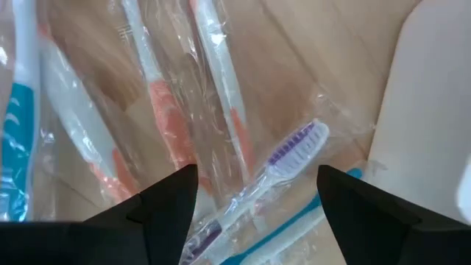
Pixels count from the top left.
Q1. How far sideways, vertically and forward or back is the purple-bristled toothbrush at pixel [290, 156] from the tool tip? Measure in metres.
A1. right: 0.015, then up: 0.007, then forward: 0.005

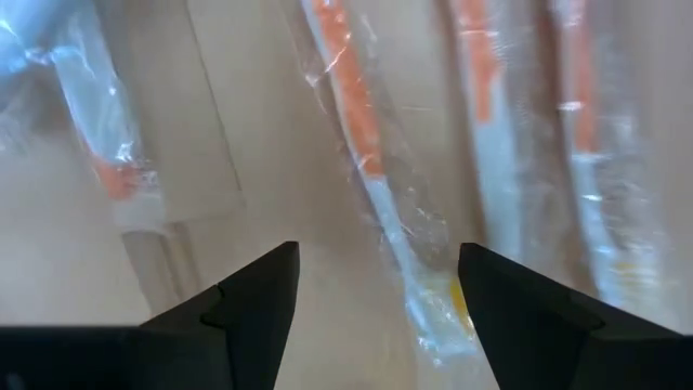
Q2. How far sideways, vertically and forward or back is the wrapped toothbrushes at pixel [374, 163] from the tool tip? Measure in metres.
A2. left: 0.002, then up: 0.027, then forward: 0.010

